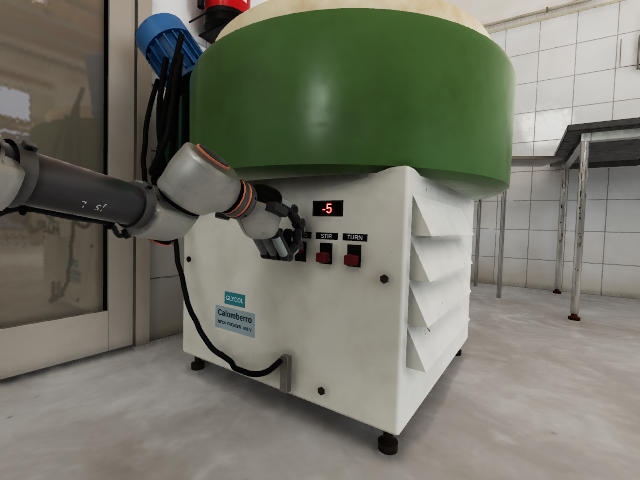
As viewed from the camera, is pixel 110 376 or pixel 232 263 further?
pixel 110 376

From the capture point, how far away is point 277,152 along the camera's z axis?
569 millimetres

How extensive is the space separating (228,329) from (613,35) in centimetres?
288.9

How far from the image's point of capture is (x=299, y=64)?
550 millimetres

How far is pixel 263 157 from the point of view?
580mm

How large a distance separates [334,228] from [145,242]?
0.72 m

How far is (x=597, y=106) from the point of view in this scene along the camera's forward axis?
7.011 feet

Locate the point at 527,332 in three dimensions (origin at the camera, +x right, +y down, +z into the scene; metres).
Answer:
(0.824, 0.367, 1.305)

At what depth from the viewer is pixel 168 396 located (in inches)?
29.39

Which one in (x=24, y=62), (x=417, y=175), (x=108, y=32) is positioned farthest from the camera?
(x=108, y=32)

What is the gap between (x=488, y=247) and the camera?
8.132ft

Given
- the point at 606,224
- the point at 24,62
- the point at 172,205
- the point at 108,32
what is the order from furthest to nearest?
the point at 606,224 > the point at 108,32 > the point at 24,62 > the point at 172,205

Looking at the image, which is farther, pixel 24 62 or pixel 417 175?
pixel 24 62

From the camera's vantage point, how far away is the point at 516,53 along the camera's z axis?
236.2 centimetres

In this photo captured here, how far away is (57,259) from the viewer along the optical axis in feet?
2.88

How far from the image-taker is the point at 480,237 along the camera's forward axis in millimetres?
2505

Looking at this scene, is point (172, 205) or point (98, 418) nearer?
point (172, 205)

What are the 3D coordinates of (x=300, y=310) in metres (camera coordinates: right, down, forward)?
(-0.039, 0.142, 0.660)

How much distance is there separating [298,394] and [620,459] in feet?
1.92

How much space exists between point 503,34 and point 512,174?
1027mm

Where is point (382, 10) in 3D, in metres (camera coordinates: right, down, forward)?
(0.102, -0.376, 0.538)

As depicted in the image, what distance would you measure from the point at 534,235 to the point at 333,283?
2.27 metres

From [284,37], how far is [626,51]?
8.610 ft
